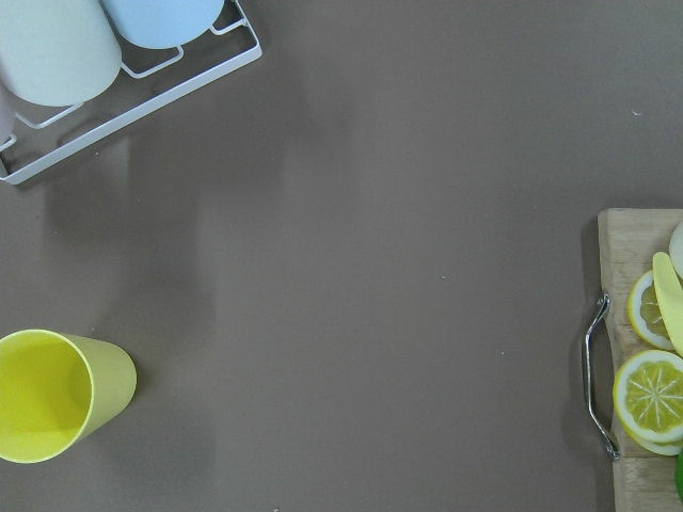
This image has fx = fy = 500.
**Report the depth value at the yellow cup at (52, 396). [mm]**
Approximately 347 millimeters.

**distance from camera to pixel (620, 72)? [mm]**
390 millimeters or so.

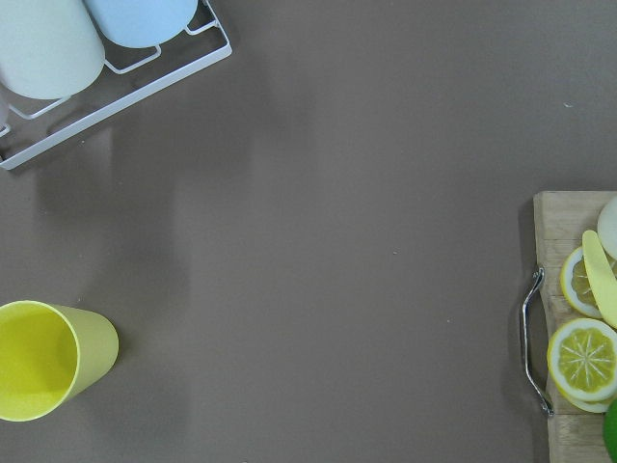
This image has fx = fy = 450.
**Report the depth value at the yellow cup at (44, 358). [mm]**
Approximately 349 millimeters.

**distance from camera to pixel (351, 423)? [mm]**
352 millimeters or so.

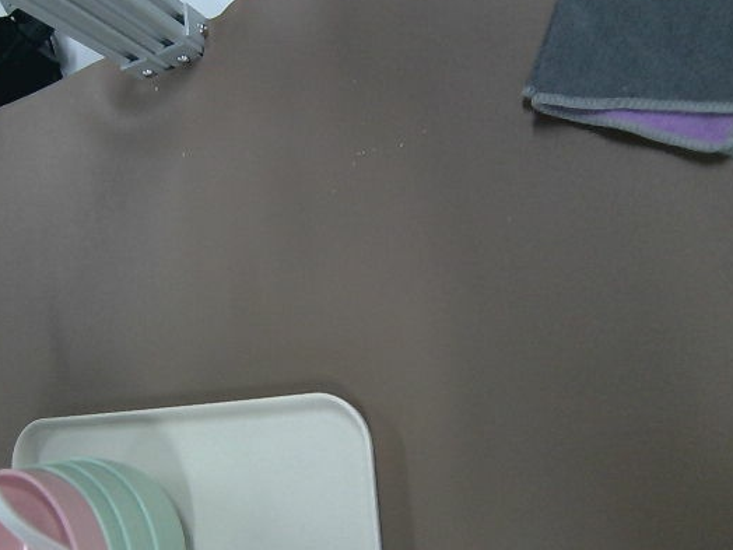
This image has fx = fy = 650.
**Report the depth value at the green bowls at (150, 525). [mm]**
Approximately 379 millimeters.

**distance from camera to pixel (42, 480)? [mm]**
354 millimeters or so.

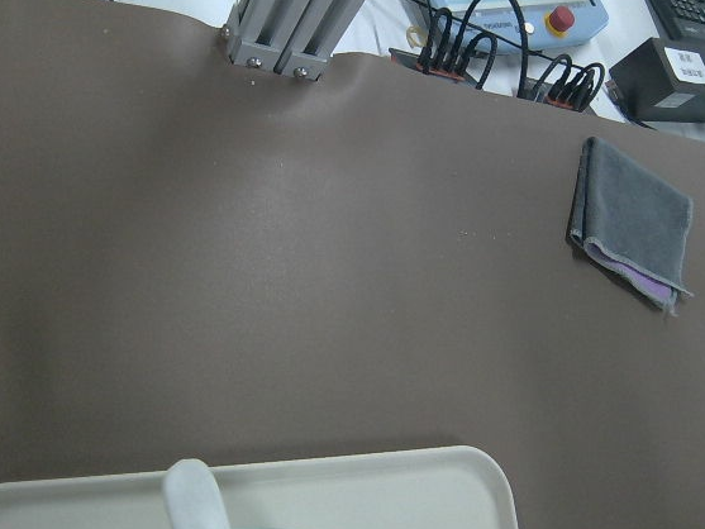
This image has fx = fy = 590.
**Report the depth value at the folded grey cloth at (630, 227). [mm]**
Approximately 513 millimeters.

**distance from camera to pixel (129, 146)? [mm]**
345 millimeters or so.

